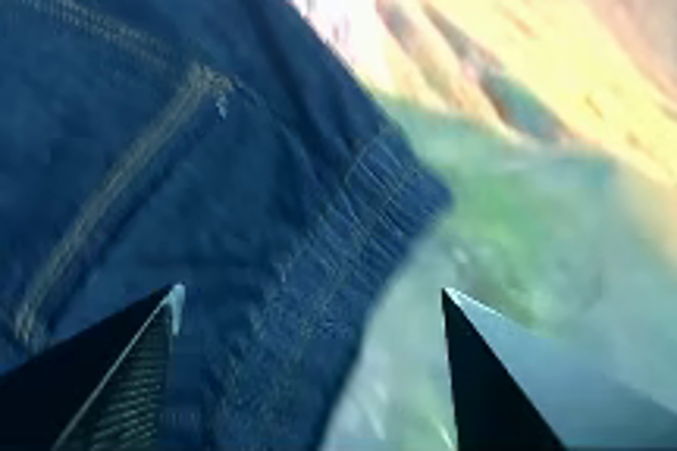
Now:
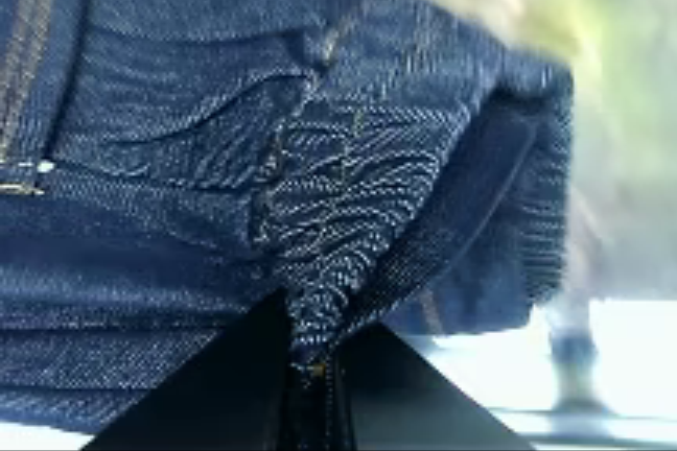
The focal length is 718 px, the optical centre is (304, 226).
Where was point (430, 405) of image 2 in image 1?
on the gripper
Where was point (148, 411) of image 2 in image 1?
on the gripper
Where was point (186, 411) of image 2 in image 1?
on the gripper
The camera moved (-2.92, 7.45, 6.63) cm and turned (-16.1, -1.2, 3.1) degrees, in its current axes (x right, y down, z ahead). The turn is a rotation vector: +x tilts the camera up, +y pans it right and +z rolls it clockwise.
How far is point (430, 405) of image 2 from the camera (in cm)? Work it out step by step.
Match in image 1: it moves with the camera, so can't triangulate
Depth by eye: about 16.1 cm
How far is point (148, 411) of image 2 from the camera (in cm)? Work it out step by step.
Match in image 1: it moves with the camera, so can't triangulate
Depth by eye: about 15.5 cm
